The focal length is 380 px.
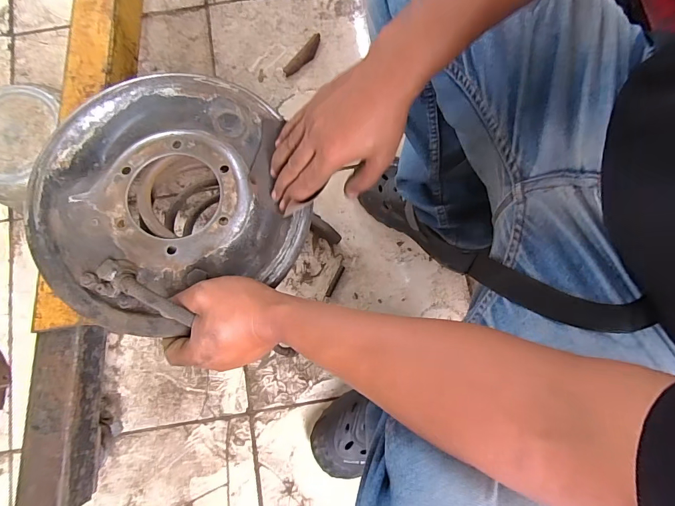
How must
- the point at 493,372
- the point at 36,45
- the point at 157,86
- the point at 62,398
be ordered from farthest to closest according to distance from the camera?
the point at 36,45, the point at 62,398, the point at 157,86, the point at 493,372

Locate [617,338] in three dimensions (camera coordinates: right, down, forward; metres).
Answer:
(0.201, 0.061, 0.272)

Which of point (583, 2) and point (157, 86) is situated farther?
point (157, 86)

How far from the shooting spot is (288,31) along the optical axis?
0.77 m

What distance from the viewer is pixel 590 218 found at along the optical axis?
317 mm

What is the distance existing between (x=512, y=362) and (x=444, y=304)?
1.474 ft

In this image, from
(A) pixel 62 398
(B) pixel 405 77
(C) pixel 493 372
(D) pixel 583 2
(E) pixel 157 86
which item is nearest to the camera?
(C) pixel 493 372

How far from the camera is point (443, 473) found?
0.744 feet

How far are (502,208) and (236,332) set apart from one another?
291 millimetres

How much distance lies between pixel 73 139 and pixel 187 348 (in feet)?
0.81

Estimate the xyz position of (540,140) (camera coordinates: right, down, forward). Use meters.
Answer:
(0.184, -0.102, 0.343)

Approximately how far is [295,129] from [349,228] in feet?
1.12

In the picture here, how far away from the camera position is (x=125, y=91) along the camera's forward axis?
1.296 feet

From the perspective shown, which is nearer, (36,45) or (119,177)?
(119,177)

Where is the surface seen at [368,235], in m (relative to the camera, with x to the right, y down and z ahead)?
(0.056, -0.032, 0.684)

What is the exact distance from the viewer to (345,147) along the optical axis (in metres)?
0.32

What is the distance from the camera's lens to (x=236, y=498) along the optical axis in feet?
1.99

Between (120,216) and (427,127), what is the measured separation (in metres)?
0.36

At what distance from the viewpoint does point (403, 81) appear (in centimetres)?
29.6

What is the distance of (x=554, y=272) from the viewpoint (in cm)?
31.0

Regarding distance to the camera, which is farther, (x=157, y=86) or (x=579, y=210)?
(x=157, y=86)

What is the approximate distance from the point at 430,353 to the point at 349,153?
0.18 metres

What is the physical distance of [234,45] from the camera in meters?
0.76
